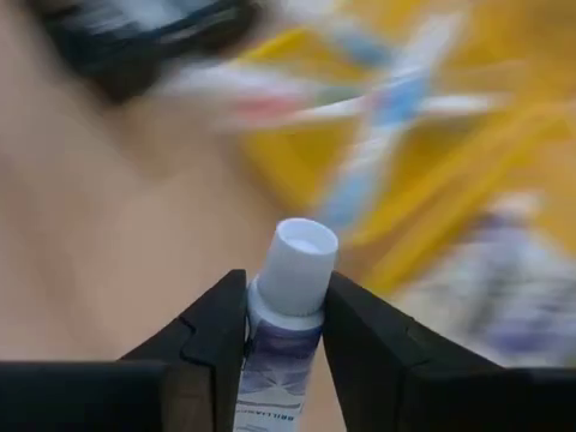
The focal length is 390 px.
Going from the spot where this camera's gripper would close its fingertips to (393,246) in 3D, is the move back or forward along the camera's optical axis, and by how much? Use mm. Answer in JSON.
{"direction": "forward", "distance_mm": 69}

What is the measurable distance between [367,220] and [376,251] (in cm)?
1.4

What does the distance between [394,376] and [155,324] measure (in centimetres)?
17.2

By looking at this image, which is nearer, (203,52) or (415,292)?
(415,292)

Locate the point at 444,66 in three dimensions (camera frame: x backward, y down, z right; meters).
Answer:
(-0.211, -0.078, 0.081)

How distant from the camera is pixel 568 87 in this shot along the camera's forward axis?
0.240 meters

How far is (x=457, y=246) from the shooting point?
0.219 metres

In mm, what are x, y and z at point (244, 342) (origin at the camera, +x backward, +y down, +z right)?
(-94, 31, -11)

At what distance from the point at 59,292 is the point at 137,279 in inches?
1.70

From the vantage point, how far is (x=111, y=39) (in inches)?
9.60

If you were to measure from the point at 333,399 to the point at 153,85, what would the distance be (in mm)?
218

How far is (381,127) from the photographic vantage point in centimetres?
18.7

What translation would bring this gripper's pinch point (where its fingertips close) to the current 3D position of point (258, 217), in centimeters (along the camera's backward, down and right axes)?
(-12.3, -1.8, -1.8)

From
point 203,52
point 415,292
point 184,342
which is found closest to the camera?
point 184,342

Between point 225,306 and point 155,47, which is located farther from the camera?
point 155,47

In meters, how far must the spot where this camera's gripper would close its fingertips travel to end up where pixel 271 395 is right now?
0.031

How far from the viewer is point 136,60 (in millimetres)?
215

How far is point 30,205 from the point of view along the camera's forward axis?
0.715ft

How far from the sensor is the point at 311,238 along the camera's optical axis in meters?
0.093

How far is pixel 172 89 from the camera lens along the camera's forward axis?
25.3 centimetres

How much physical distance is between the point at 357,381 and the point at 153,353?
0.132ft

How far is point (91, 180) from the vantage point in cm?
22.7

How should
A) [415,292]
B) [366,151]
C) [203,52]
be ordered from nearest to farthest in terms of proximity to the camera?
[366,151] < [415,292] < [203,52]

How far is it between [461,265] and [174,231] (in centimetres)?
16.0

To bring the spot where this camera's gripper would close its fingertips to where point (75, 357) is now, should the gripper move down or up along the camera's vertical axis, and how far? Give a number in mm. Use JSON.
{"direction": "down", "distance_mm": 56}

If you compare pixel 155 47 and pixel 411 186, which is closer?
pixel 411 186

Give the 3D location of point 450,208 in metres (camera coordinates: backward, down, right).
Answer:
(-0.187, -0.004, 0.074)
